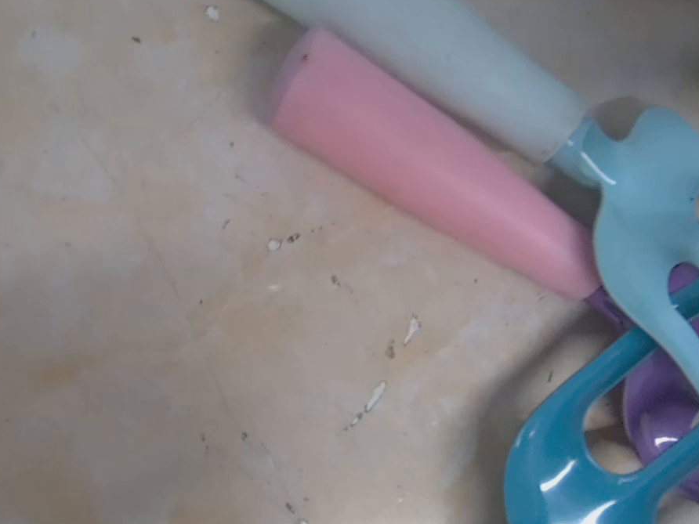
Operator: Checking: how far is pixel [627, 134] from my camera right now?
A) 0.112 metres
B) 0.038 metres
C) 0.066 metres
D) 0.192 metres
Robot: D
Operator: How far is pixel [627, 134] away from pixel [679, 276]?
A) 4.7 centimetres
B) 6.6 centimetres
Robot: A
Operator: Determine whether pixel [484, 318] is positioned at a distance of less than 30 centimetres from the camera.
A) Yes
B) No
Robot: A
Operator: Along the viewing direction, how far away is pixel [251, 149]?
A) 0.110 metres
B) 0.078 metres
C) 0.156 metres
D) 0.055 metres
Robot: C
